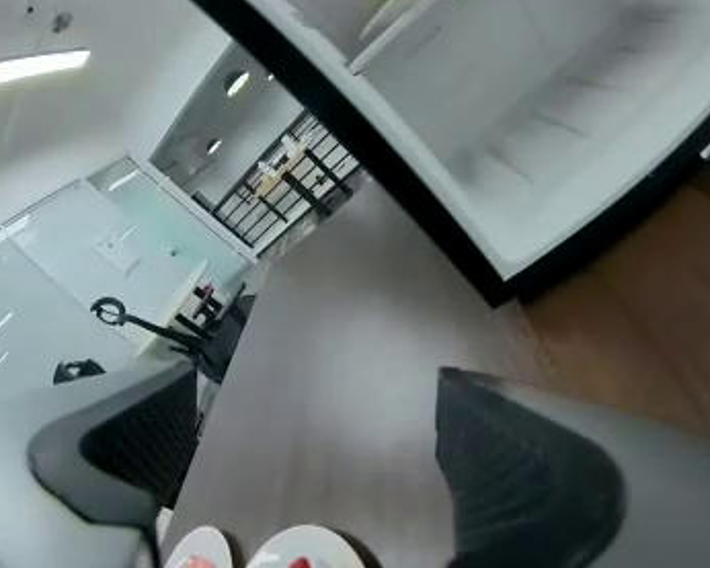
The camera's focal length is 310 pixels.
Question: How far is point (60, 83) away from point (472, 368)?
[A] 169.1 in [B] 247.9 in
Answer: A

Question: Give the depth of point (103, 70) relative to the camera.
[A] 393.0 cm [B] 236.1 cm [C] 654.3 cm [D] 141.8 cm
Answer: B

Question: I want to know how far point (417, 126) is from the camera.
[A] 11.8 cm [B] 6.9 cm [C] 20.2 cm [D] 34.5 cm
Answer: D

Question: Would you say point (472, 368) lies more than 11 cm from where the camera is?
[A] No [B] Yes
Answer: B

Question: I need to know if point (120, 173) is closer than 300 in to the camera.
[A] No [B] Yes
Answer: B

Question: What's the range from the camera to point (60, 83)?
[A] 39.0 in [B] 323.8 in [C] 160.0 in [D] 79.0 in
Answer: D

